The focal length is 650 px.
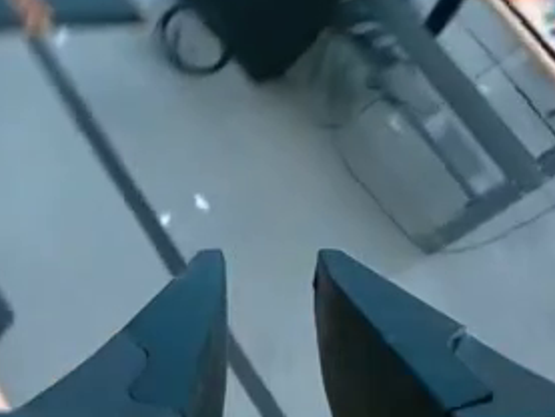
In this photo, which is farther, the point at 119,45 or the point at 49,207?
the point at 119,45

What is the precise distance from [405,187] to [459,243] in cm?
34.4

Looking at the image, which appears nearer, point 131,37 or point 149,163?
point 149,163

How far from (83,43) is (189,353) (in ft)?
7.10

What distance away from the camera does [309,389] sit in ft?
6.40

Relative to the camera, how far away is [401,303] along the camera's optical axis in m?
0.09

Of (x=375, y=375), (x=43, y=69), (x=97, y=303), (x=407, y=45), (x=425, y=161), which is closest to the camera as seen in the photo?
(x=375, y=375)

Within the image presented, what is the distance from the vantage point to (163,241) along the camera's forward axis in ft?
6.10

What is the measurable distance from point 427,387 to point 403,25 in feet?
8.65

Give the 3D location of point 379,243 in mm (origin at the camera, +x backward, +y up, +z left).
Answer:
(-2564, -130, -384)

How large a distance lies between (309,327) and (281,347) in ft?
0.51

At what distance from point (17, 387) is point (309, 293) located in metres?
1.03

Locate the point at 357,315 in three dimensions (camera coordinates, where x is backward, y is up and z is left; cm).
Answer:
(-8.8, -1.4, -1.0)

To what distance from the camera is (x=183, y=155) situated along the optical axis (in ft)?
6.90

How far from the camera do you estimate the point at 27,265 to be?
153.6cm

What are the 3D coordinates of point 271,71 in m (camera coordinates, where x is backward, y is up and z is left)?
(-2.583, 0.550, 0.029)

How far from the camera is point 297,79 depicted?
2.82 meters

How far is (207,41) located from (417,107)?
1.14m

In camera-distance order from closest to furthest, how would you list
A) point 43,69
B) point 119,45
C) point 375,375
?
point 375,375, point 43,69, point 119,45

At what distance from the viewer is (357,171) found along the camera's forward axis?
107.66 inches

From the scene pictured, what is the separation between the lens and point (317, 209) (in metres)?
2.43

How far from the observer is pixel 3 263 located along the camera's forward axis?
4.907 ft

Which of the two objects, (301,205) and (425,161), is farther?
(425,161)
